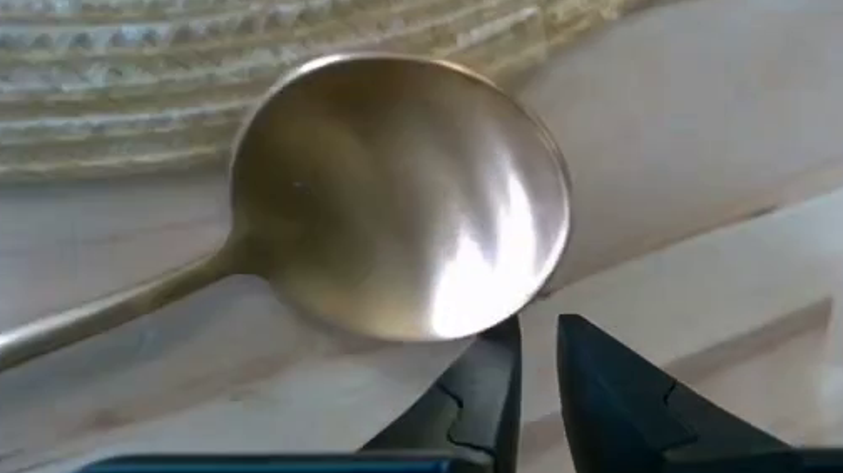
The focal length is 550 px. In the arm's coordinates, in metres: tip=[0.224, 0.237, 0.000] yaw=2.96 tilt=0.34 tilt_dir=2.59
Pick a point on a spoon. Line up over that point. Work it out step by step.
Spoon: pixel (400, 176)
Going straight down, the gripper lands at: (521, 295)
Gap right in the image ≈ -0.025 m
Gap up in the image ≈ 0.032 m
Image right, in the arm's axes = (cos(yaw), sin(yaw)) = (cos(2.96), sin(2.96)) = (-0.984, 0.181)
Image up, in the arm's axes = (-sin(yaw), cos(yaw)) = (-0.181, -0.984)
Move = gap right * image right + gap up * image up = -0.025 * (-0.984, 0.181) + 0.032 * (-0.181, -0.984) = (0.019, -0.036) m
Target = tip + move = (0.224, 0.237) + (0.019, -0.036) = (0.243, 0.201) m
Distance to move = sqrt(0.019^2 + (-0.036)^2) = 0.041 m
Already lined up (within 0.02 m)? 0.041 >= 0.02, so no
